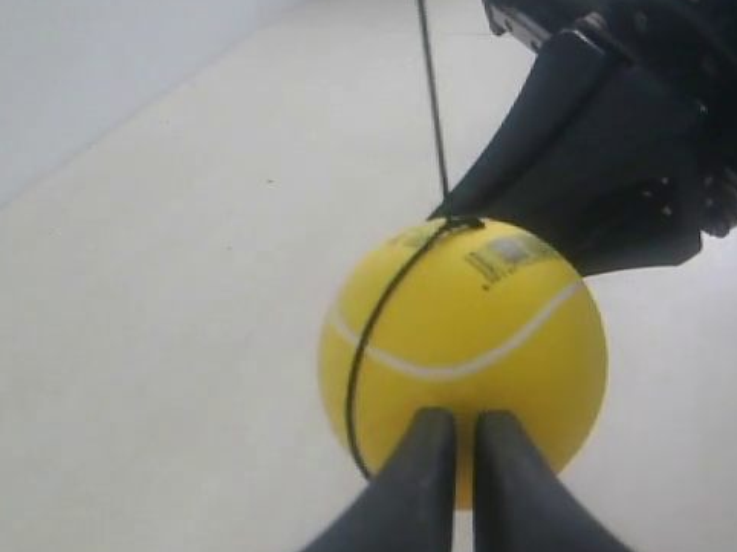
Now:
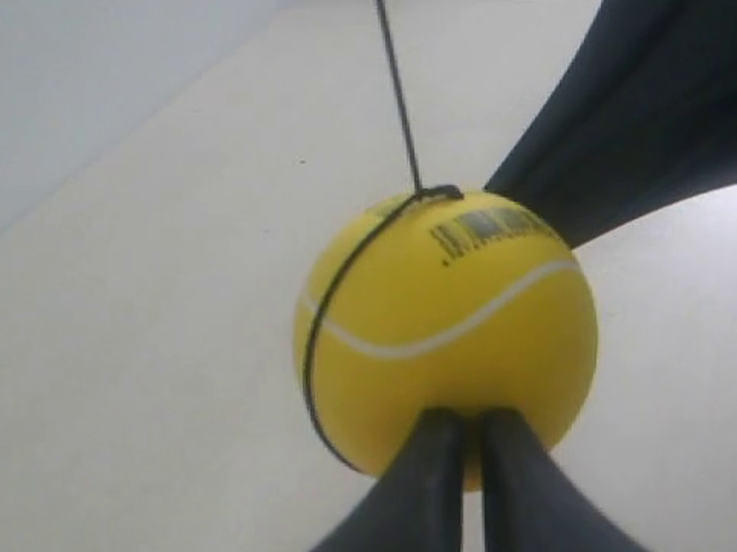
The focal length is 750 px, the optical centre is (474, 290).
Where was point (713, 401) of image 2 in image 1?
[652, 435]
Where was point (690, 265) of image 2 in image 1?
[637, 302]
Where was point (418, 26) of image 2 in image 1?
[388, 59]
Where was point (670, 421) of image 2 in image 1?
[611, 454]
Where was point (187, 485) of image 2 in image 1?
[142, 511]
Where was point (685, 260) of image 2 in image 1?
[633, 298]
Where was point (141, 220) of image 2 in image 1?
[106, 245]
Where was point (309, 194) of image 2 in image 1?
[275, 223]
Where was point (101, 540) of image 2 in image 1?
out of view
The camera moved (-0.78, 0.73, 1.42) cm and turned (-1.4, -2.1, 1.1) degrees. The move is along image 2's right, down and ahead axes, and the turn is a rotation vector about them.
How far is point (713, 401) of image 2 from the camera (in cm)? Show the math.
Match in image 1: (652, 435)
Lens distortion: small
Without the rotation = (652, 435) rotated by (1.4, 2.1, -1.1) degrees = (683, 414)
Disparity in x = 683 − 713 = -30 px
Pixels from centre = 683 − 474 = 209 px
Depth = (focal length × move right − pixels from centre × move ahead) ÷ disparity = (750 × (-0.78) − 209 × 1.42) ÷ (-30) = (-585 − 296.78) ÷ (-30) = -881.78 ÷ (-30) = 29.4 cm
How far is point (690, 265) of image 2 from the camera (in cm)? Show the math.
Match in image 1: (637, 302)
Lens distortion: small
Without the rotation = (637, 302) rotated by (1.4, 2.1, -1.1) degrees = (666, 280)
Disparity in x = 666 − 690 = -24 px
Pixels from centre = 666 − 474 = 192 px
Depth = (focal length × move right − pixels from centre × move ahead) ÷ disparity = (750 × (-0.78) − 192 × 1.42) ÷ (-24) = (-585 − 272.64) ÷ (-24) = -857.64 ÷ (-24) = 35.7 cm
